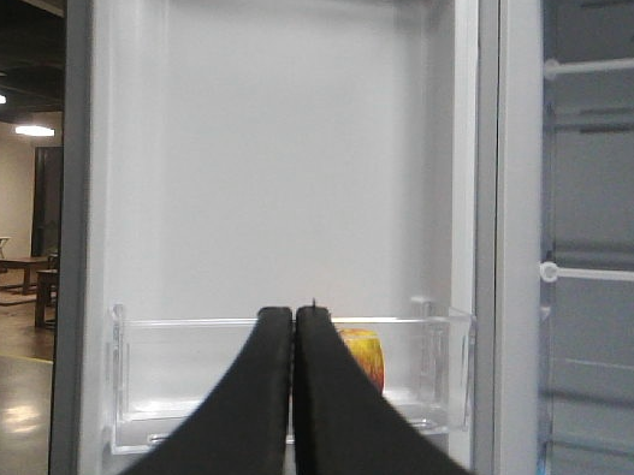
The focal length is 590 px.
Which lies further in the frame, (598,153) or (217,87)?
(598,153)

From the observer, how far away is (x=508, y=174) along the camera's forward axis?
0.557 meters

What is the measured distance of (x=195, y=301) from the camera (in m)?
0.494

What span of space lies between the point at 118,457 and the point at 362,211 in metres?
0.281

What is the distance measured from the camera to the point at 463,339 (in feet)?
1.706

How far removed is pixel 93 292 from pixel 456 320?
302 millimetres

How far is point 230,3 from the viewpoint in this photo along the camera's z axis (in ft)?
1.630

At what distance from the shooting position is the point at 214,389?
0.084 meters

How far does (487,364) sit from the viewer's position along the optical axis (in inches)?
22.14

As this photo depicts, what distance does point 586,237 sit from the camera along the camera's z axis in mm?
871

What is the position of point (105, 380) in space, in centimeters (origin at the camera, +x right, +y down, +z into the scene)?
(-15.8, 10.6, 44.7)

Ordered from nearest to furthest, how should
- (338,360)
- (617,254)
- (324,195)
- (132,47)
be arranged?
1. (338,360)
2. (132,47)
3. (324,195)
4. (617,254)

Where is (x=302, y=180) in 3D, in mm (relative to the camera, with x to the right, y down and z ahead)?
(-13, -50, 522)

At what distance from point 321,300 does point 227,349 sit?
91 mm

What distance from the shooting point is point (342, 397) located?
84mm

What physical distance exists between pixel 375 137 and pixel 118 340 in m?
0.279

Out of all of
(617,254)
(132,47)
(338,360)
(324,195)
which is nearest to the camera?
(338,360)

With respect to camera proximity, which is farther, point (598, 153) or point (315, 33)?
point (598, 153)

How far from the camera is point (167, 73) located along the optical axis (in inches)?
19.17

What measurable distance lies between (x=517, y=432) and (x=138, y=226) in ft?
1.409

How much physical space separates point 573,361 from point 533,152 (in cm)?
40.9

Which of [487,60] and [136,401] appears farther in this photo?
[487,60]

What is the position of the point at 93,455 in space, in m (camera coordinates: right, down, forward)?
(-0.164, 0.159, 0.445)
